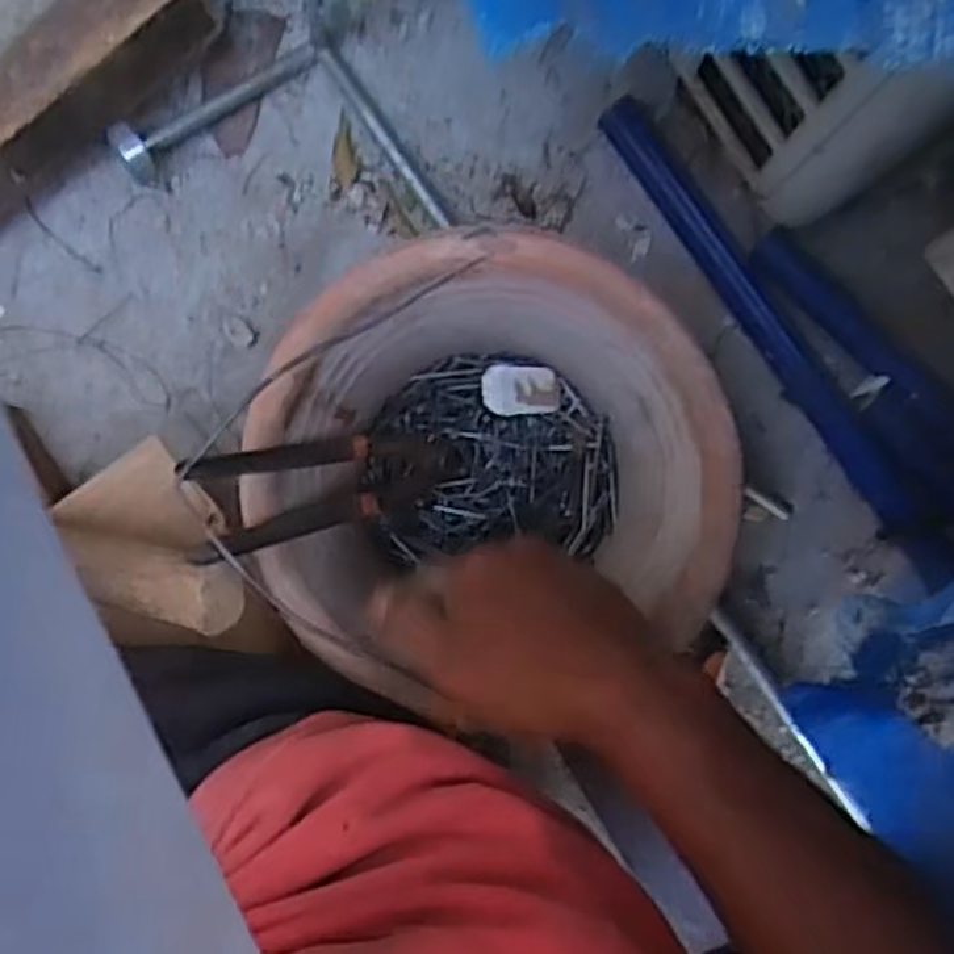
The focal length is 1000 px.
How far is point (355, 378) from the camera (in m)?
0.501
